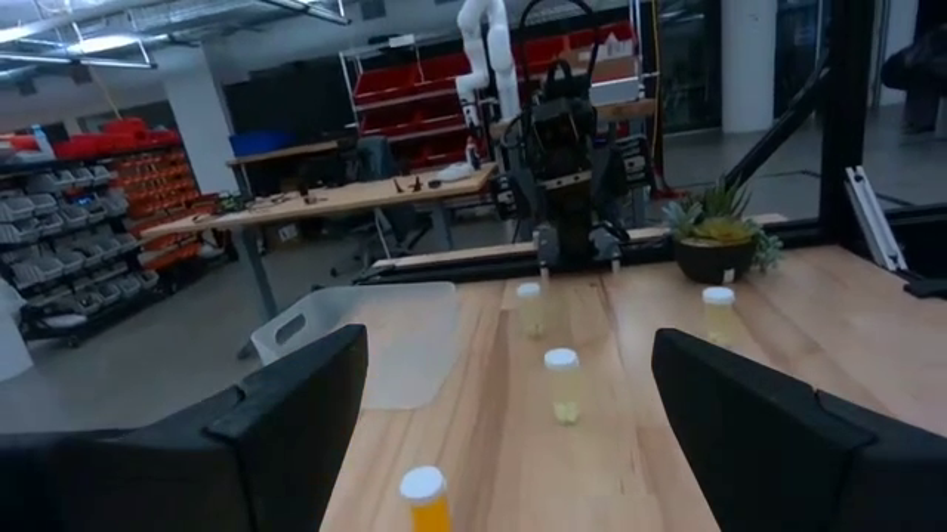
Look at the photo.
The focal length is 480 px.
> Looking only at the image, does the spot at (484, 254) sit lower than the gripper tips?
No.
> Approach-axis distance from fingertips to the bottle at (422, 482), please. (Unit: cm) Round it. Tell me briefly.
13 centimetres forward.
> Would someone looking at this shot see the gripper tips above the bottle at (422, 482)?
Yes.
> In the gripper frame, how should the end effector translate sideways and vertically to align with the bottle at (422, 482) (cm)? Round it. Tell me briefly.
Shift 4 centimetres left and 16 centimetres down.
